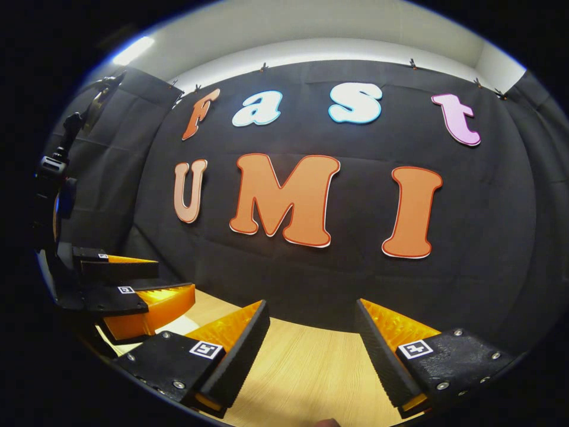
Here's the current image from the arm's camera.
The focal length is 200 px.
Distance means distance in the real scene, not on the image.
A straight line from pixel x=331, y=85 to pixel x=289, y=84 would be nineteen centimetres long.
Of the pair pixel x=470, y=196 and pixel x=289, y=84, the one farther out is pixel x=289, y=84.
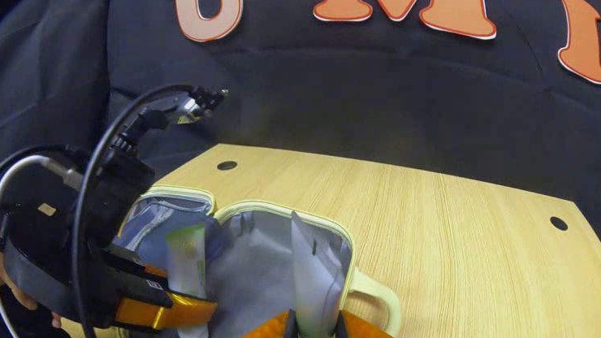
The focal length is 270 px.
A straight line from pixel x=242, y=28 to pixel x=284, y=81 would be nineteen centimetres long.
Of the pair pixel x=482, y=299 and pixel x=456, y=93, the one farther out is pixel x=456, y=93.
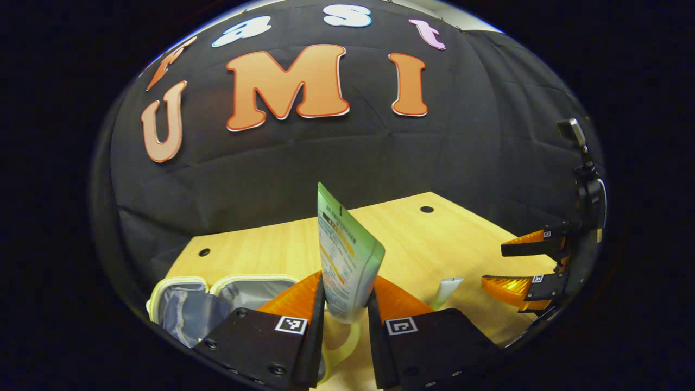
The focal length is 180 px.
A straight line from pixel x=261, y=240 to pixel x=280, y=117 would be forty-six centimetres long.
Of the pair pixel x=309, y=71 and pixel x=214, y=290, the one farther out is pixel x=309, y=71.
